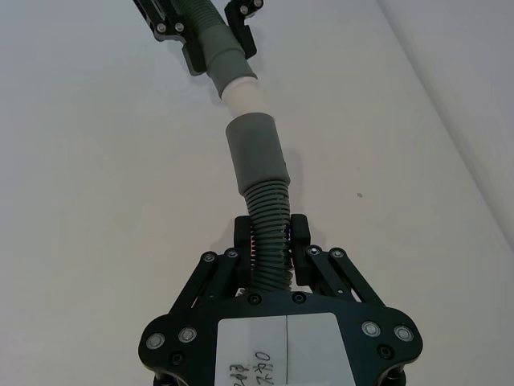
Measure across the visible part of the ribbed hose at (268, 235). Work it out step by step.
Physical span ~ 1.8 cm
Edges: (252, 236), (287, 235)
Apparent span = sqrt((287 - 252)**2 + (236 - 235)**2) = 35 px
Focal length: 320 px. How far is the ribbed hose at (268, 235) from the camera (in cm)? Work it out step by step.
Distance = focal length * physical span / apparent span = 320 * 1.8 / 35 = 16.5 cm
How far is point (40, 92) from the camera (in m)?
0.267
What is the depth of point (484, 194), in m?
0.334
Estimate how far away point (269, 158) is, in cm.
17.4
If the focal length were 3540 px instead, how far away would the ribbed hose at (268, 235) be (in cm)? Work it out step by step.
Distance = focal length * physical span / apparent span = 3540 * 1.8 / 35 = 182.1 cm
